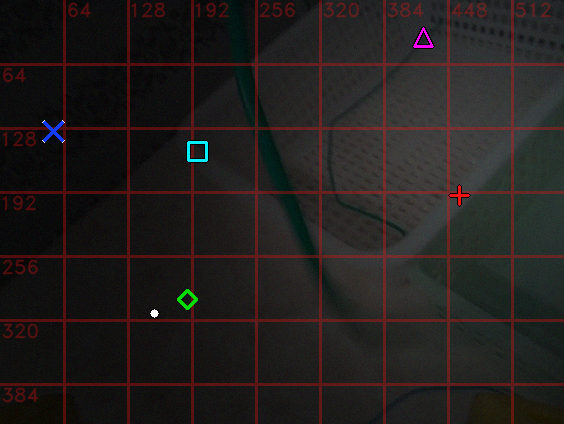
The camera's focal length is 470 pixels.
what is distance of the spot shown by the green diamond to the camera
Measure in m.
0.451 m
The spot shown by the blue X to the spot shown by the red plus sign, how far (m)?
0.490 m
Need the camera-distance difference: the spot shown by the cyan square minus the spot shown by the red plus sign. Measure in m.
0.110 m
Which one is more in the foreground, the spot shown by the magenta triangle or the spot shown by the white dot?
The spot shown by the white dot
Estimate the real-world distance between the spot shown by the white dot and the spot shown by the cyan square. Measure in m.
0.165 m
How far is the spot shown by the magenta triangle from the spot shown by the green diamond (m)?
0.395 m
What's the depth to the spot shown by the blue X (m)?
0.580 m
